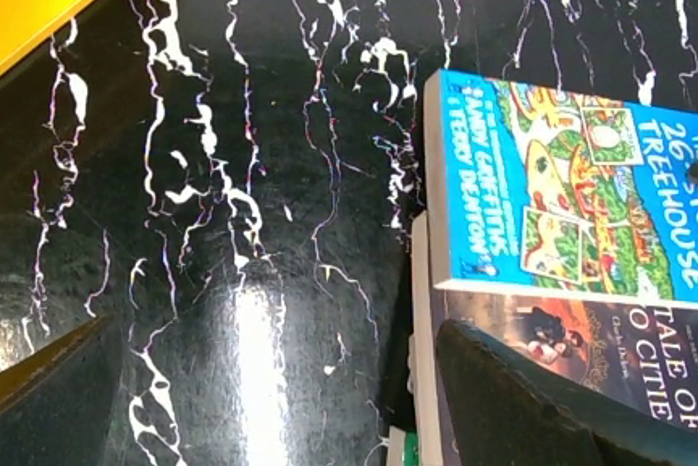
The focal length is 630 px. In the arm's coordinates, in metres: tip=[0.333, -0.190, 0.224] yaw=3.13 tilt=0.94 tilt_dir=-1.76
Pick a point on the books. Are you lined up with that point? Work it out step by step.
Books: pixel (582, 193)
Spot straight below the gripper: (200, 308)
Offset right in the image: about 0.218 m
Offset up in the image: about 0.069 m
Image right, in the arm's axes = (cos(yaw), sin(yaw)) = (cos(3.13), sin(3.13)) = (-1.000, 0.012)
Image up, in the arm's axes = (-sin(yaw), cos(yaw)) = (-0.012, -1.000)
Move = offset right * image right + offset up * image up = 0.218 * (-1.000, 0.012) + 0.069 * (-0.012, -1.000) = (-0.219, -0.066) m
Goal = tip + move = (0.333, -0.190) + (-0.219, -0.066) = (0.114, -0.256) m
Length of the move = sqrt((-0.219)^2 + (-0.066)^2) = 0.229 m
Lined up (within 0.02 m)? 0.229 >= 0.02, so no
